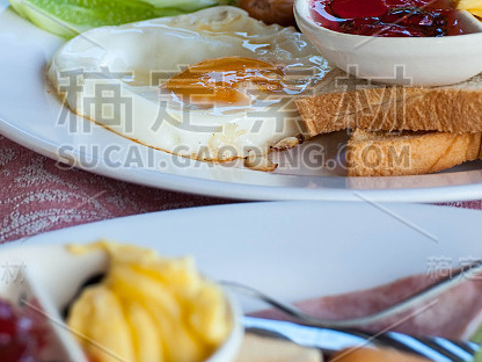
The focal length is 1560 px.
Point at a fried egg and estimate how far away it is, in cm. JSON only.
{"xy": [190, 82], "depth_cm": 50.4}
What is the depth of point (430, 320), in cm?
40.6
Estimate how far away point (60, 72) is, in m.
0.517
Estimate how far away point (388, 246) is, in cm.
42.9
